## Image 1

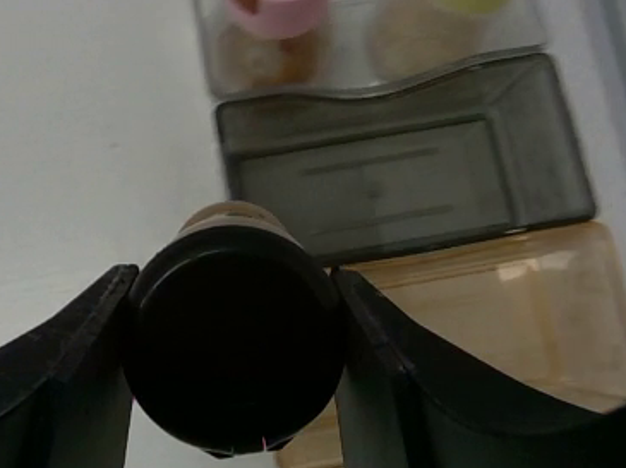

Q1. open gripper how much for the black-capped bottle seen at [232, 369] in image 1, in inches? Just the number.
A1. 1.6

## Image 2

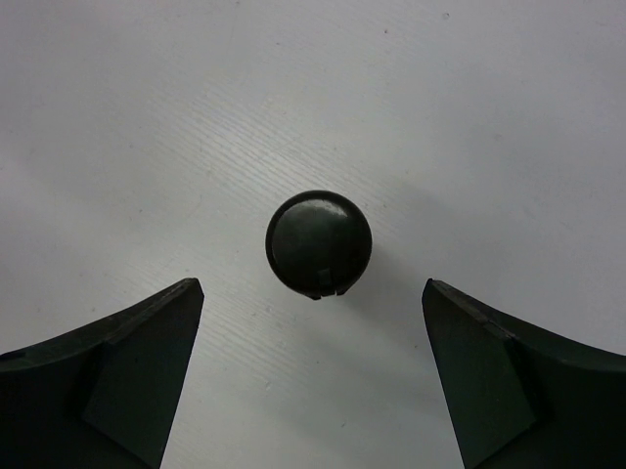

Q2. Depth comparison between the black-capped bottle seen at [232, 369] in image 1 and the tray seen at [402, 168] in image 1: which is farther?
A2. tray

